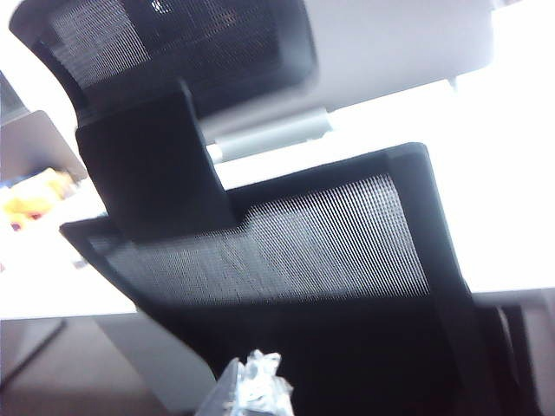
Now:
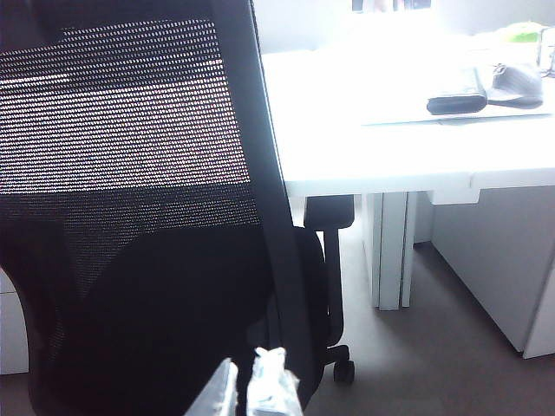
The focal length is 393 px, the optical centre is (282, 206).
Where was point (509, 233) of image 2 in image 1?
out of view
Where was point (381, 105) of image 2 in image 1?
out of view
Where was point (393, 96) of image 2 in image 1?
out of view
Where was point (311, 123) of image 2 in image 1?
[478, 197]
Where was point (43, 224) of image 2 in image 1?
[233, 334]
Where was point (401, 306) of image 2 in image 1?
out of view
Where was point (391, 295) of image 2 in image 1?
out of view
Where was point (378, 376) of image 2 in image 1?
out of view
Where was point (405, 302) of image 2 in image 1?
out of view
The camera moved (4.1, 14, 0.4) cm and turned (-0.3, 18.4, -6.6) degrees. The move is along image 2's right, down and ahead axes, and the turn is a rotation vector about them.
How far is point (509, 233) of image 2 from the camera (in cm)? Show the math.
In image 1: out of view, so can't triangulate
Depth ≈ 98.2 cm
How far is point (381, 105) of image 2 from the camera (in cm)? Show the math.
In image 1: out of view, so can't triangulate
Depth ≈ 67.7 cm
